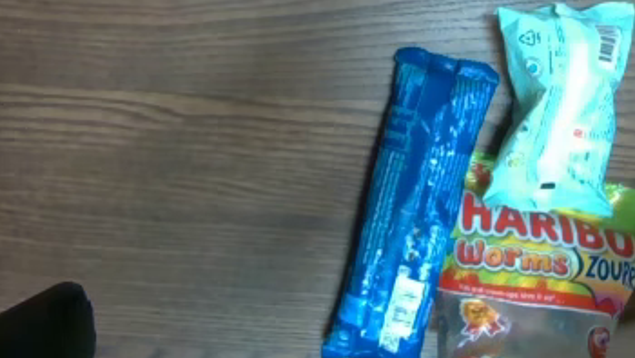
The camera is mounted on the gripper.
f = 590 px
1. The barcode @ (612, 35): nearer than 70 cm to the end effector's fingertips?
A) No
B) Yes
B
2. How far ahead of your fingertips is the long blue packet @ (441, 93), counting only the way the gripper faces?
A) 5.7 cm
B) 9.2 cm
C) 14.9 cm
D) 24.1 cm
D
3. how far left-right is the long blue packet @ (441, 93) relative to the hand
A) left 2.7 cm
B) right 2.7 cm
B
